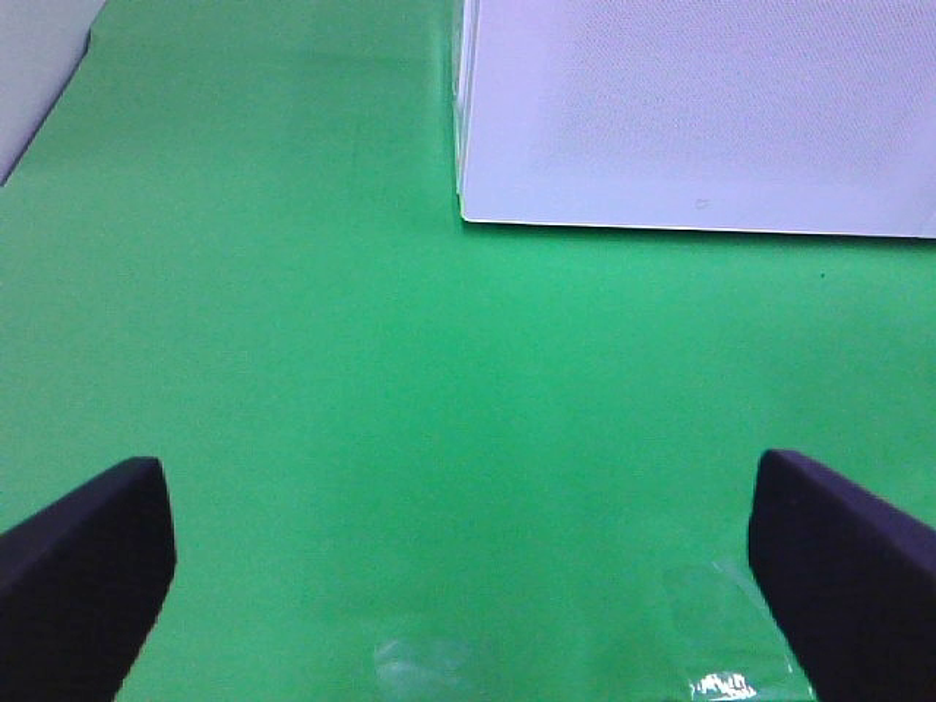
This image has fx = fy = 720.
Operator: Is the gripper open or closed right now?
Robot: It's open.
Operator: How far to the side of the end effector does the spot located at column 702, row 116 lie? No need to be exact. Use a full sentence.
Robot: The lateral move that lines the hand up with the spot located at column 702, row 116 is 158 mm right.
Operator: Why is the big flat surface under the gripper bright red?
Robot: It isn't red; the surface is green.
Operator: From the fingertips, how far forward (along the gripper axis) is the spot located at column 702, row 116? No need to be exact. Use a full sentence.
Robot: To be level with the spot located at column 702, row 116, the gripper must still advance 378 mm.
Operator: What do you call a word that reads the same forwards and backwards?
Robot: A palindrome
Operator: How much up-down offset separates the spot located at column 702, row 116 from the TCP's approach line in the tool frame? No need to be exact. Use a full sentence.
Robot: The up/down offset of the spot located at column 702, row 116 from the tool axis, in the gripper frame, is 29 mm up.
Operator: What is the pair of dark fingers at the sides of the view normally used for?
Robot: They're used for grasping and holding objects.
